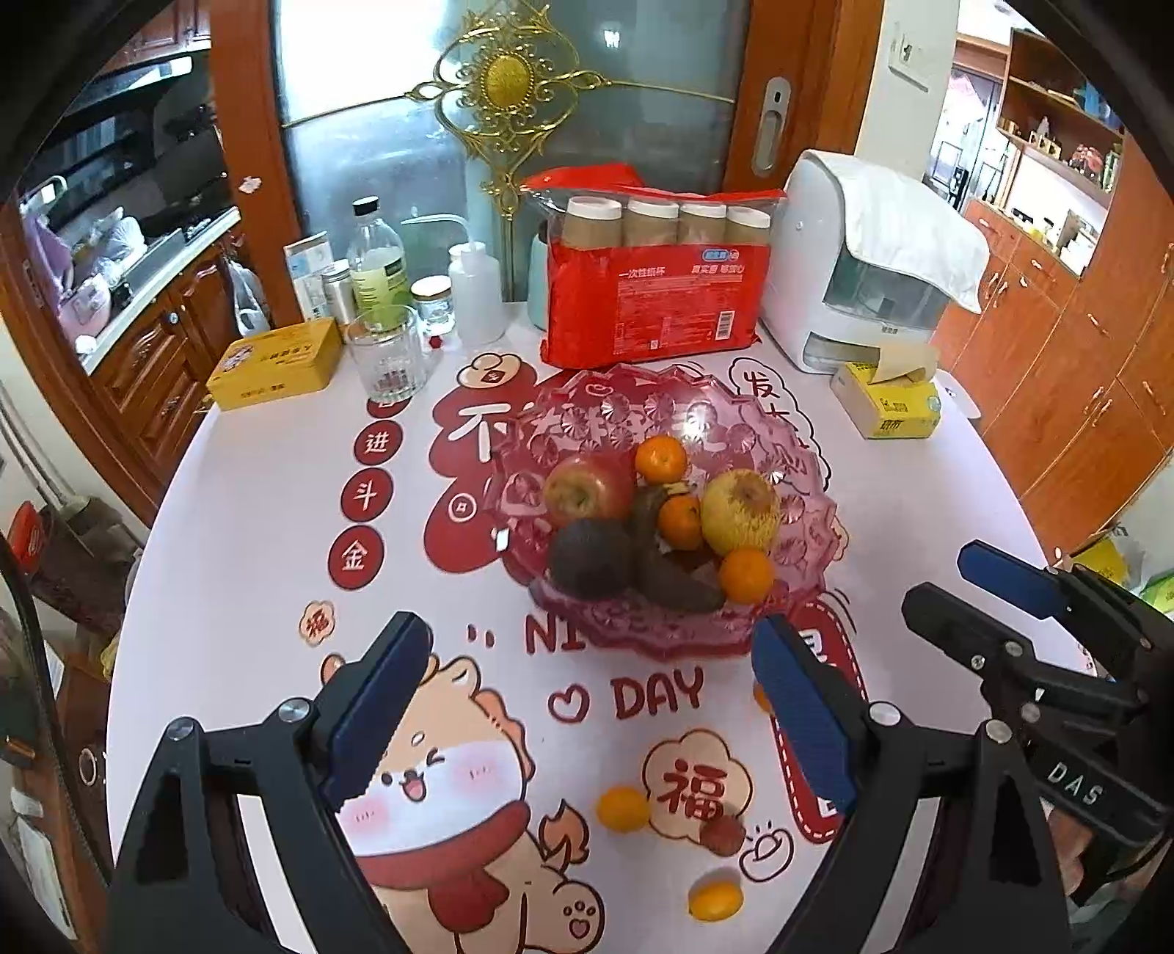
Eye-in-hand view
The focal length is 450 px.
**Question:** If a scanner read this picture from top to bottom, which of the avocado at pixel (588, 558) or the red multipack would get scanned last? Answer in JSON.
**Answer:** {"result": "the avocado"}

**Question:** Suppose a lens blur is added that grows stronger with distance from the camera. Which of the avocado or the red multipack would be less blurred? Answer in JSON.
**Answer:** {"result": "the avocado"}

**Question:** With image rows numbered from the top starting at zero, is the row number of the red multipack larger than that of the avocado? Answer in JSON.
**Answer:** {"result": "no"}

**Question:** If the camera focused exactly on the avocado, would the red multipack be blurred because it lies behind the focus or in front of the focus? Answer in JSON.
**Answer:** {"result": "behind the focus"}

